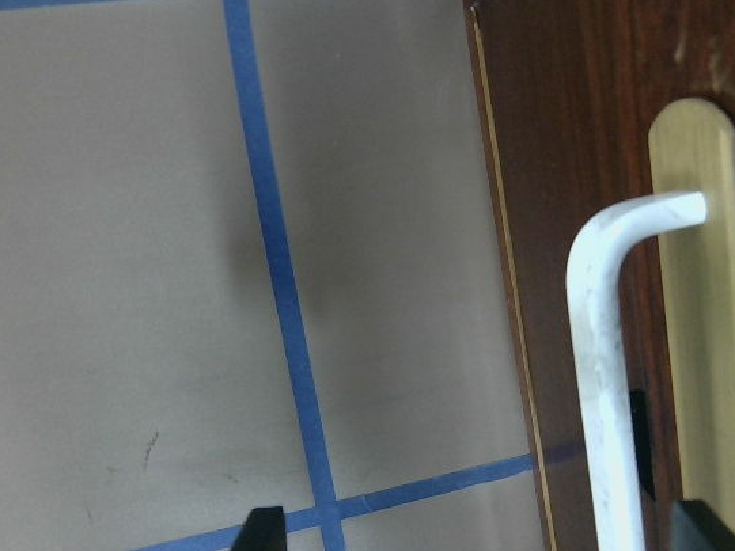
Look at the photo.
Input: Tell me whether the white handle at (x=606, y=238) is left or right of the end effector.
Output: right
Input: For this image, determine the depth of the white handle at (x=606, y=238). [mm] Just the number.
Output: 140
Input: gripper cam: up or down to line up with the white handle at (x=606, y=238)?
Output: up
